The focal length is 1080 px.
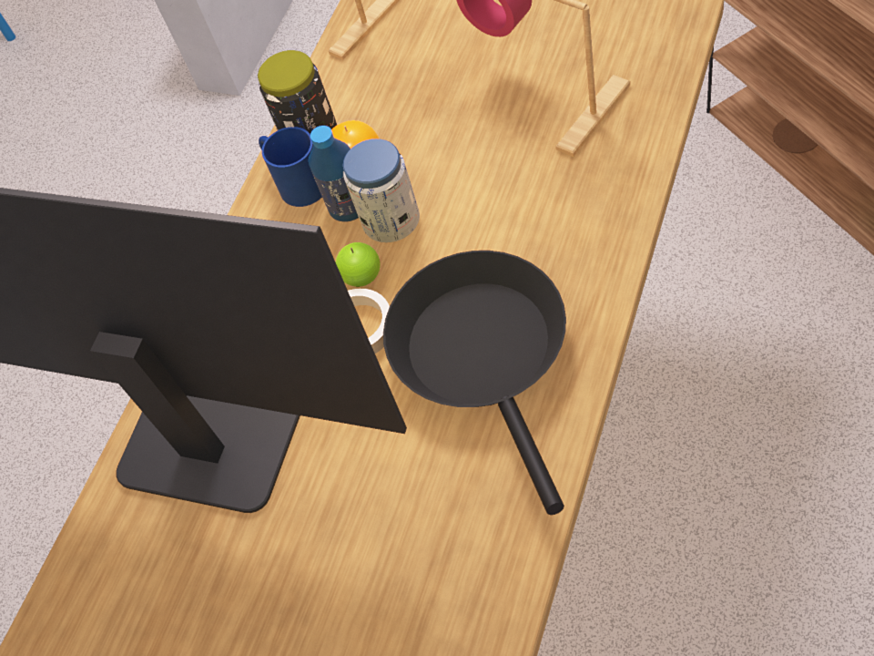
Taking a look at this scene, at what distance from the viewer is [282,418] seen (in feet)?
4.664

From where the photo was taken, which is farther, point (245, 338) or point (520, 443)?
point (520, 443)

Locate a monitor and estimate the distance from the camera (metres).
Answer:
[189,334], 1.151 metres

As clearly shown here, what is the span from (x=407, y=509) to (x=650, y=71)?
2.549 ft

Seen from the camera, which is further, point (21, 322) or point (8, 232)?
point (21, 322)

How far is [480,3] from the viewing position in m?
1.617

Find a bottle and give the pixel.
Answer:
(331, 173)

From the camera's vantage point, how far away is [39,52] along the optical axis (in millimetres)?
3029

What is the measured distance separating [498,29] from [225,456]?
0.730m

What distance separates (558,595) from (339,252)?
0.823 m

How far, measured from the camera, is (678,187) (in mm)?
2398

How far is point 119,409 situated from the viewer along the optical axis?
7.681 feet

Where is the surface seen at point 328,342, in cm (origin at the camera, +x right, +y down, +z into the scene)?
(-10.8, 1.4, 107.8)

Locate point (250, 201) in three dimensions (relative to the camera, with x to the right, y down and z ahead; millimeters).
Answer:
(-283, -191, 1647)

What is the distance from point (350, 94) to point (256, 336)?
73.0cm

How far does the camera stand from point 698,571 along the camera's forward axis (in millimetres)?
1938

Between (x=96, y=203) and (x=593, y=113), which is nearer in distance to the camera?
(x=96, y=203)

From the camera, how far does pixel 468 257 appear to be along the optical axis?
57.93 inches

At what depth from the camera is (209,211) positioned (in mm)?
2600
